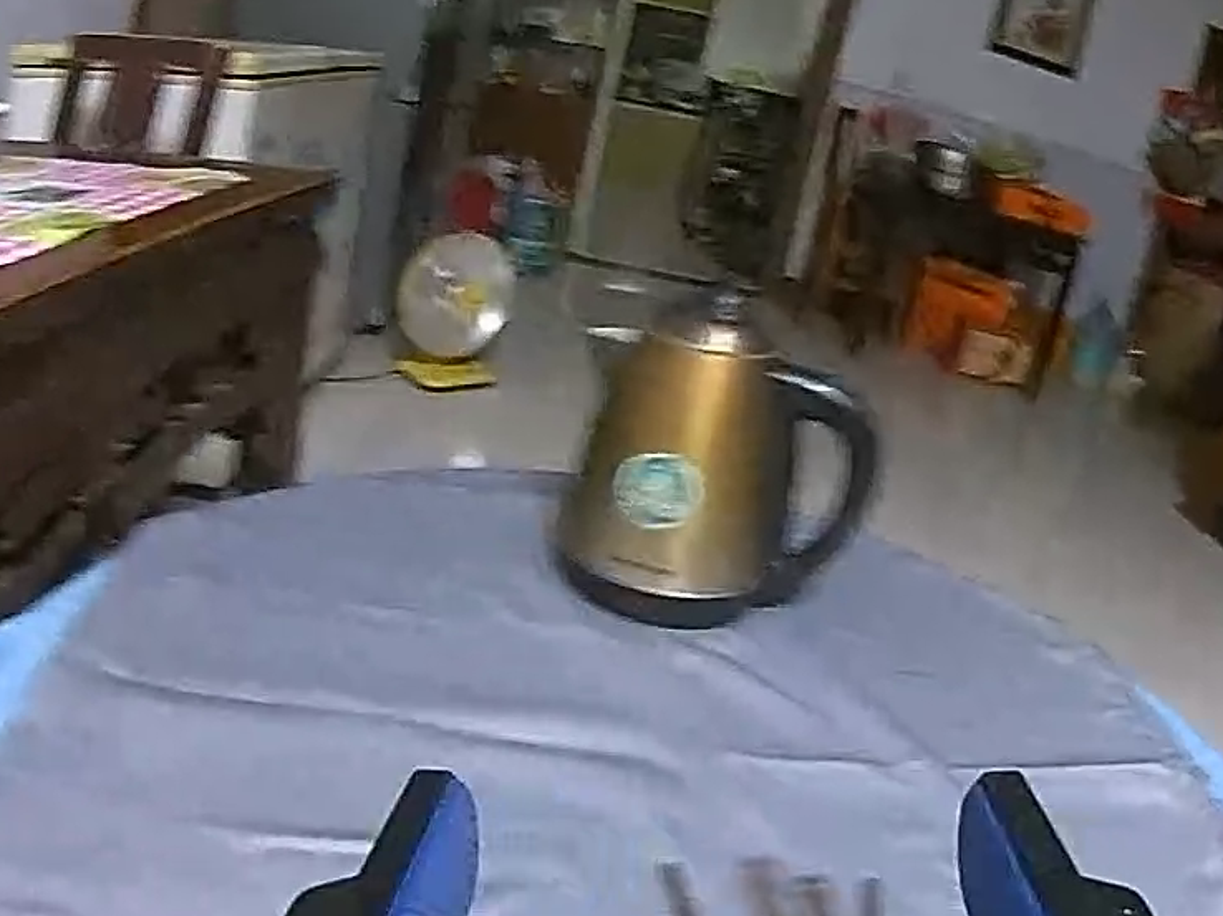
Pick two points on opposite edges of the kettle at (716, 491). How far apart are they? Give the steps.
Physical span ≈ 22.3 cm
Opposite edges: (694, 625), (747, 312)
Span in pixels = √((747 − 694)² + (625 − 312)²) = 317 px
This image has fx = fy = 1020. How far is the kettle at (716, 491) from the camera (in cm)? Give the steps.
Depth = focal length × physical span ÷ span in pixels = 1020 × 22.3 ÷ 317 = 71.8 cm
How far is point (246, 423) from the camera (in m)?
0.994
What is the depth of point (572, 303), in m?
3.992
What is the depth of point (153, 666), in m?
0.537
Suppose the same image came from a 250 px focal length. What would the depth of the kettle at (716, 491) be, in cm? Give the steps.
Depth = focal length × physical span ÷ span in pixels = 250 × 22.3 ÷ 317 = 17.6 cm
